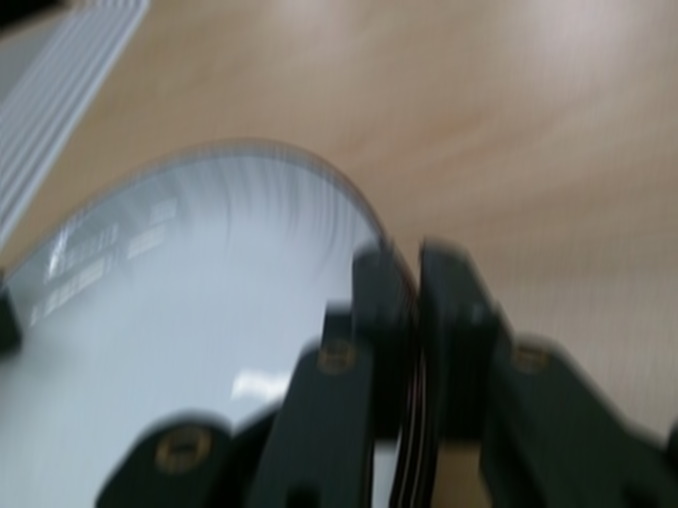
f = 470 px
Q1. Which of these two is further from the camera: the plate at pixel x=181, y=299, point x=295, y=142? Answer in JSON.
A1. {"result": "point x=295, y=142"}

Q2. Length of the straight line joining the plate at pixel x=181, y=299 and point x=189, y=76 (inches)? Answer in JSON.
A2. {"result_in": 8}

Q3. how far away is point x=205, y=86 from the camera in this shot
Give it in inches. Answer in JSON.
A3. {"result_in": 12}

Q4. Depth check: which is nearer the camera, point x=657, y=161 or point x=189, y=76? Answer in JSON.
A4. {"result": "point x=657, y=161"}

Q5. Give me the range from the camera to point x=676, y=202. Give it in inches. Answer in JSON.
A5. {"result_in": 5}

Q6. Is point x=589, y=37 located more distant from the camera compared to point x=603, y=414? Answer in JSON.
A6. {"result": true}

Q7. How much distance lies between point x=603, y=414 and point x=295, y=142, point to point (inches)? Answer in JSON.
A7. {"result_in": 8}

